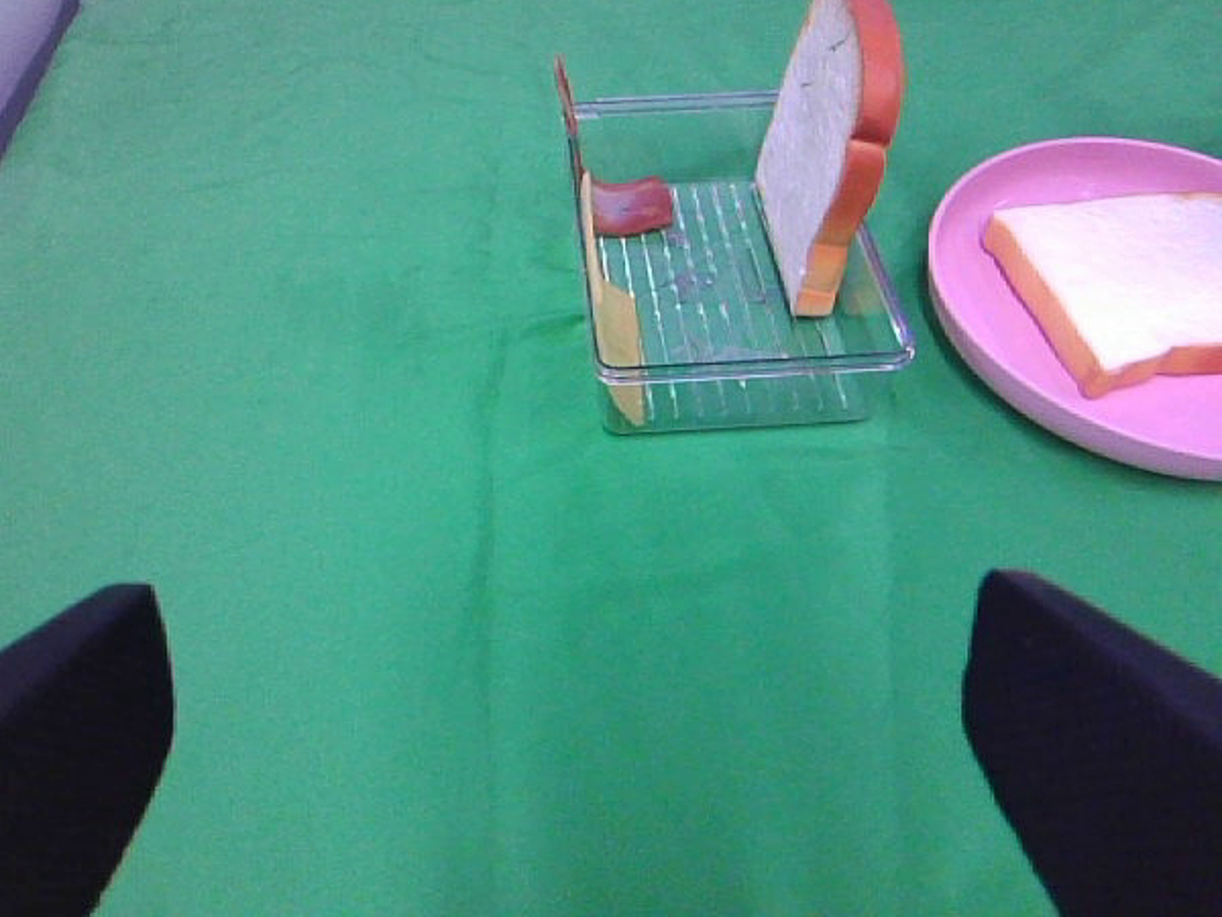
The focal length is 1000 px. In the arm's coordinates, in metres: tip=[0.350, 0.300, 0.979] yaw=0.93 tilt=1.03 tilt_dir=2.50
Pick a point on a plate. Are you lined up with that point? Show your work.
Plate: pixel (1161, 426)
Where the gripper would land, going straight down: below the image
Error right in the image ≈ 0.263 m
Error up in the image ≈ 0.206 m
Image right, in the arm's axes = (cos(yaw), sin(yaw)) = (cos(0.93), sin(0.93)) = (0.598, 0.802)
Image up, in the arm's axes = (-sin(yaw), cos(yaw)) = (-0.802, 0.598)
Move = error right × image right + error up × image up = 0.263 × (0.598, 0.802) + 0.206 × (-0.802, 0.598) = (-0.008, 0.334) m
Goal = tip + move = (0.350, 0.300) + (-0.008, 0.334) = (0.342, 0.634) m
Distance to move = √((-0.008)² + 0.334²) = 0.334 m
Lined up (within 0.02 m)? 0.334 ≥ 0.02, so no
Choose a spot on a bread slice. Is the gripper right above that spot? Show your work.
Bread slice: pixel (821, 164)
Where the gripper would land, going straight down: below the image
Error right in the image ≈ 0.117 m
Error up in the image ≈ 0.300 m
Image right, in the arm's axes = (cos(yaw), sin(yaw)) = (cos(0.93), sin(0.93)) = (0.598, 0.802)
Image up, in the arm's axes = (-sin(yaw), cos(yaw)) = (-0.802, 0.598)
Move = error right × image right + error up × image up = 0.117 × (0.598, 0.802) + 0.300 × (-0.802, 0.598) = (-0.171, 0.273) m
Goal = tip + move = (0.350, 0.300) + (-0.171, 0.273) = (0.179, 0.573) m
Distance to move = √((-0.171)² + 0.273²) = 0.322 m
Lined up (within 0.02 m)? 0.322 ≥ 0.02, so no
